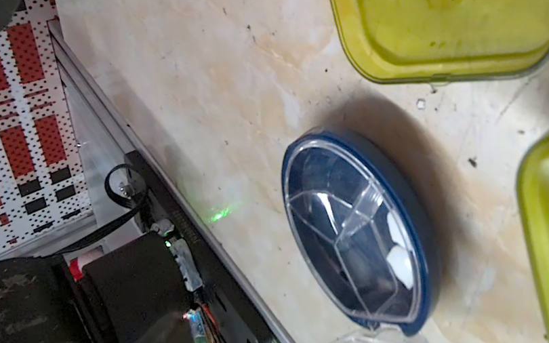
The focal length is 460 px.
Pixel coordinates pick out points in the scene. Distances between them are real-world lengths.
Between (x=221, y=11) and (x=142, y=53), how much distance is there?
0.413ft

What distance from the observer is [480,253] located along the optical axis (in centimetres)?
13.6

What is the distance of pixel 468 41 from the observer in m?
0.107

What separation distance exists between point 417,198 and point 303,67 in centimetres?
6.5

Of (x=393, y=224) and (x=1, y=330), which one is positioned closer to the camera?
(x=393, y=224)

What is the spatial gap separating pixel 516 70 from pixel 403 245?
6.5cm

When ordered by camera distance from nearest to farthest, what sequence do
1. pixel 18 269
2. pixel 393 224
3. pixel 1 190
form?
1. pixel 393 224
2. pixel 18 269
3. pixel 1 190

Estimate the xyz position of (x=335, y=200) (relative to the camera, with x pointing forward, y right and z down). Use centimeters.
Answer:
(16.3, 2.2, 0.9)

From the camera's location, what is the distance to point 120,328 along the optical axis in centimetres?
33.2

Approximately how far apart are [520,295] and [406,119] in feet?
0.194

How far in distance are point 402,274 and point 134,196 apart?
0.300 meters

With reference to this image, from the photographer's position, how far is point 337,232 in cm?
17.0

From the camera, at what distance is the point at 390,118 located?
146mm

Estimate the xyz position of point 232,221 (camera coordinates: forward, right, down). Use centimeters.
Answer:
(29.8, -2.2, 2.6)

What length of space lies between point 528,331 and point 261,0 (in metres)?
0.145

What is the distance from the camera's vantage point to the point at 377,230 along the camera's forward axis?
0.149 metres

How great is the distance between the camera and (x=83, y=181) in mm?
684

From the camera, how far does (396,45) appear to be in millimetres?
128

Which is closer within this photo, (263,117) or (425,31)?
(425,31)

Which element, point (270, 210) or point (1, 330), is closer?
point (270, 210)

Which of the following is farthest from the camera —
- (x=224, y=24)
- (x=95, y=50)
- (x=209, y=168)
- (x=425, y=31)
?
(x=95, y=50)

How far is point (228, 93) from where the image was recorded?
9.43 inches

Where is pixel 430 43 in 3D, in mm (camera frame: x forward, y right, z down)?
(117, 43, -33)
